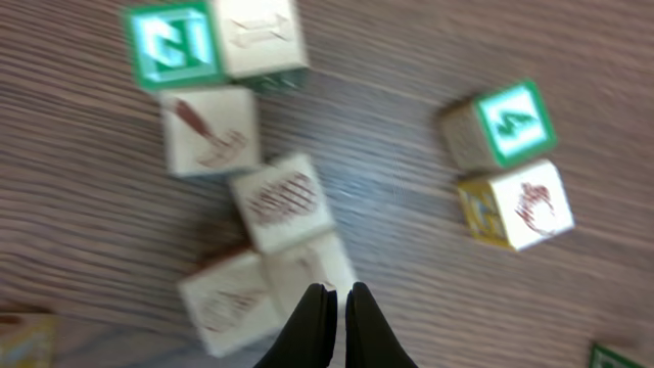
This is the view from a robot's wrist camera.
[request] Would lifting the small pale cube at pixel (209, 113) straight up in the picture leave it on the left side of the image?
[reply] yes
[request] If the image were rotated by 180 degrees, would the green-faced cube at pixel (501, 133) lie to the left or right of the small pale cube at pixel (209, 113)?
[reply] left
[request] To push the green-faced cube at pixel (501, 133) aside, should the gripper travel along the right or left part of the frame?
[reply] right
